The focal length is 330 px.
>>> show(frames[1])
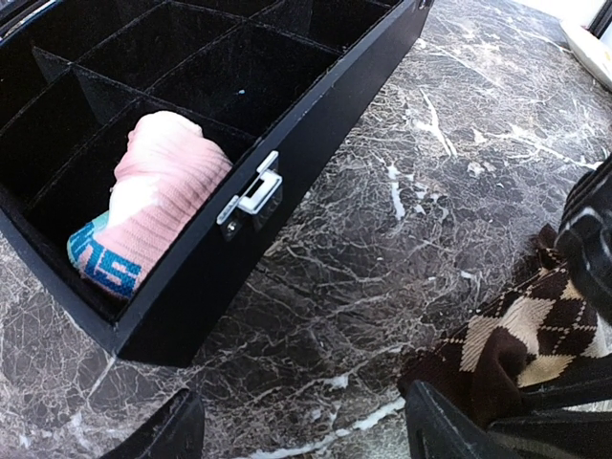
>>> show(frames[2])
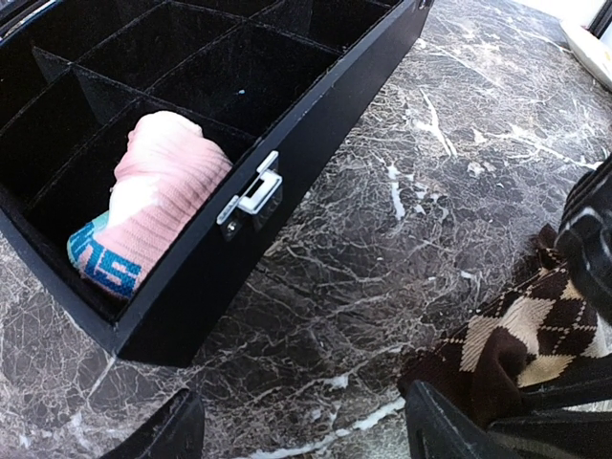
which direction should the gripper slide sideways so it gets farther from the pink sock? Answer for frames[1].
right
